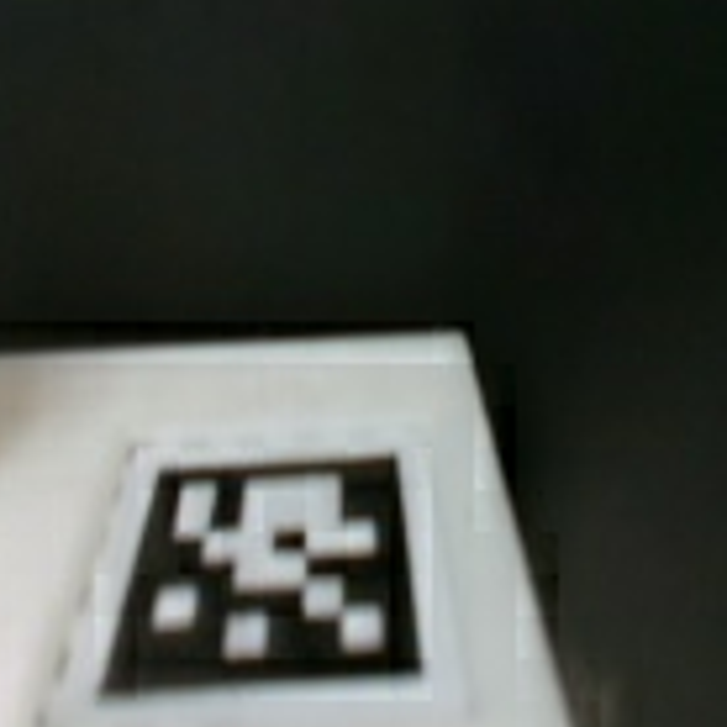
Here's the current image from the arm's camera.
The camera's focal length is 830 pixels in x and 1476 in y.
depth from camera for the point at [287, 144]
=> Around 87 mm
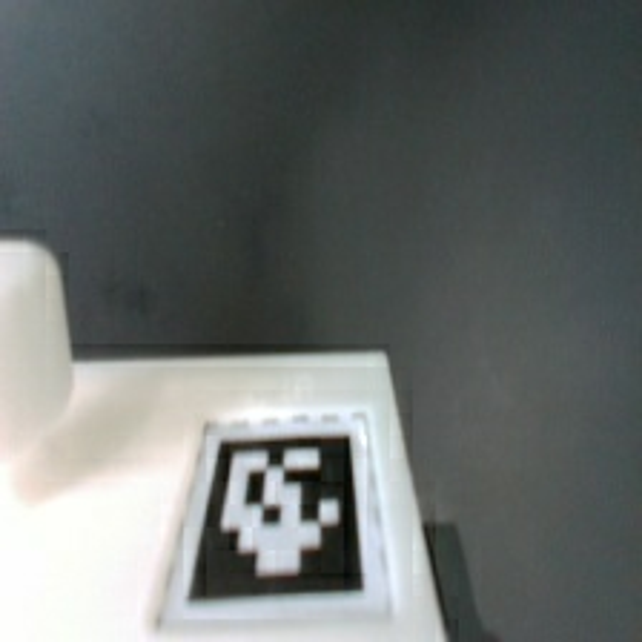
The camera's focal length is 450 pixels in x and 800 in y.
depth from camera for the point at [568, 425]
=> Around 146 mm
